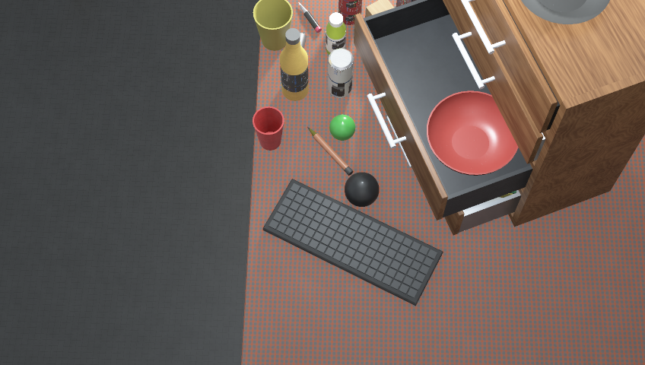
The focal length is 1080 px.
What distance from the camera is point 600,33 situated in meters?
1.867

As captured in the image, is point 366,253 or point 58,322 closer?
point 366,253

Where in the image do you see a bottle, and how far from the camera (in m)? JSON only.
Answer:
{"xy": [293, 67], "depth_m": 2.285}

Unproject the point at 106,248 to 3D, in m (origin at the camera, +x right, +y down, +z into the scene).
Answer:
(-0.636, 0.193, 3.188)

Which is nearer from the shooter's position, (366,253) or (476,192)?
(476,192)

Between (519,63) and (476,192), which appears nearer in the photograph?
(519,63)

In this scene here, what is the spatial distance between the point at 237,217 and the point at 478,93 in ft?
3.963

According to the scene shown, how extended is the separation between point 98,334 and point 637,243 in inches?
61.21

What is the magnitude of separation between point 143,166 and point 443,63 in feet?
4.279

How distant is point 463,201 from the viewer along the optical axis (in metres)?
2.109

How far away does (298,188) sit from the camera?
2.312 metres

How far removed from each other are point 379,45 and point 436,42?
4.78 inches

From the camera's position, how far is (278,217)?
228.4 cm

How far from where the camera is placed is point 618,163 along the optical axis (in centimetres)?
217.7

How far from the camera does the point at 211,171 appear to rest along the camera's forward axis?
3289 mm

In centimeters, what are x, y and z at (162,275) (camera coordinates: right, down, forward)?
(-46.5, 27.1, 315.4)

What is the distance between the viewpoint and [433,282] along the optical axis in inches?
88.35

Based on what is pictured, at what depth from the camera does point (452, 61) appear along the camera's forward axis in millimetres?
2287
